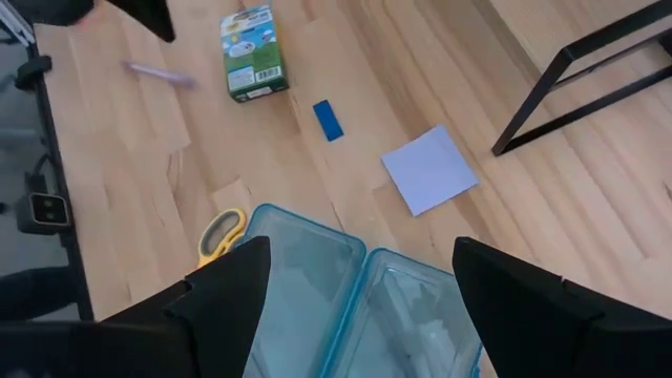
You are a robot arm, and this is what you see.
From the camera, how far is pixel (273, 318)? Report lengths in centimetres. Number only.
37.5

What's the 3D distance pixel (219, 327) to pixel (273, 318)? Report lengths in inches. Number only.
12.9

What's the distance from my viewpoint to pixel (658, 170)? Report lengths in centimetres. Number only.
33.4

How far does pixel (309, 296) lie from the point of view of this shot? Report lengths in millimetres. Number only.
370

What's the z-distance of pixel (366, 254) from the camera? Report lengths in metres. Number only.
0.371

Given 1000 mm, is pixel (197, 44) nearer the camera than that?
Yes.

